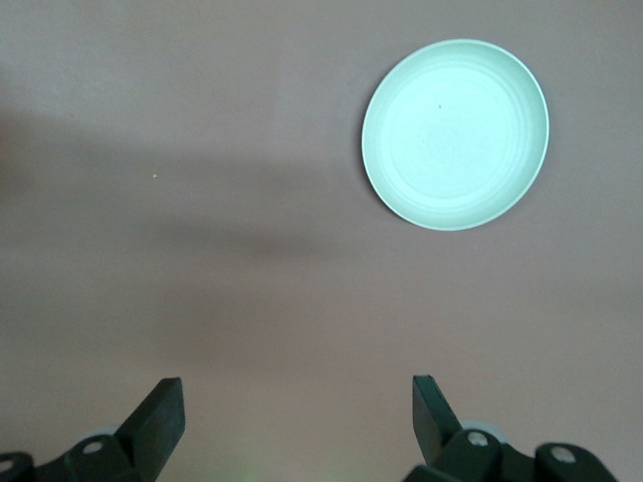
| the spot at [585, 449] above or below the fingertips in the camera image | below |
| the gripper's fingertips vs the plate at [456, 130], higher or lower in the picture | lower |
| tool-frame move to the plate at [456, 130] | right 0.180 meters; up 0.162 meters; forward 0.339 meters |
